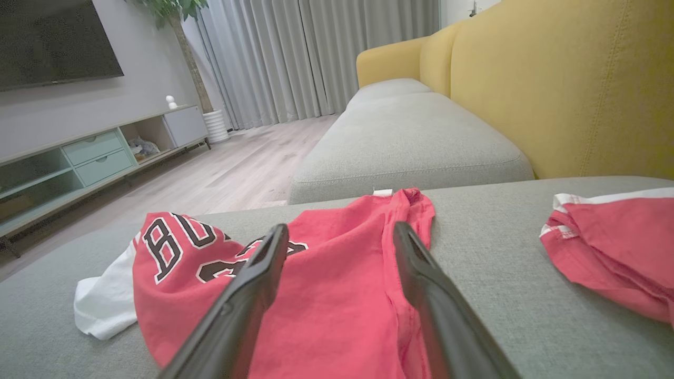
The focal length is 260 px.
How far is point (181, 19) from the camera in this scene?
2834mm

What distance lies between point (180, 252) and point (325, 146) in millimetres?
596

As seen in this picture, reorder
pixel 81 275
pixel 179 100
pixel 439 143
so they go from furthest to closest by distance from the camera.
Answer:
pixel 179 100 > pixel 439 143 > pixel 81 275

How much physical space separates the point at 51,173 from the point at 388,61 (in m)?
2.745

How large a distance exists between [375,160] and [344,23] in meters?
3.162

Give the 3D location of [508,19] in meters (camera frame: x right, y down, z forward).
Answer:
(0.457, -0.513, 0.669)

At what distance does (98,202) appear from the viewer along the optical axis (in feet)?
6.390

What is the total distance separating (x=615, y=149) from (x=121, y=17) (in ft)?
11.492

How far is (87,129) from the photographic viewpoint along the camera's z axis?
1.996 meters

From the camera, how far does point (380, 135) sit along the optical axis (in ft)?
2.370

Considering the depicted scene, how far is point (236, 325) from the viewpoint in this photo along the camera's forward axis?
2.58 inches

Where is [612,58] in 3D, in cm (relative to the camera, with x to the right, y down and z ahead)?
(41.6, -23.2, 36.7)

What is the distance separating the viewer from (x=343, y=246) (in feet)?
0.767

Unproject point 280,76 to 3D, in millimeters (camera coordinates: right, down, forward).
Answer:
(-739, -1757, 3373)

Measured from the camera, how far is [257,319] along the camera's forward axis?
7.5 cm

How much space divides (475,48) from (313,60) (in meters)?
2.748

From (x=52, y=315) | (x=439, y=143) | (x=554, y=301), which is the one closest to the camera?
(x=554, y=301)

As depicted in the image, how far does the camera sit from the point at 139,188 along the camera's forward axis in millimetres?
2063

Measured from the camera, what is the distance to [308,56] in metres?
3.211

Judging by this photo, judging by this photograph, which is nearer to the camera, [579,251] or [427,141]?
[579,251]

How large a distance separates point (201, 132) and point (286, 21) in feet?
5.568

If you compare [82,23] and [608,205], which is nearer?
[608,205]

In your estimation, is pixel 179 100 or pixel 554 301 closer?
pixel 554 301
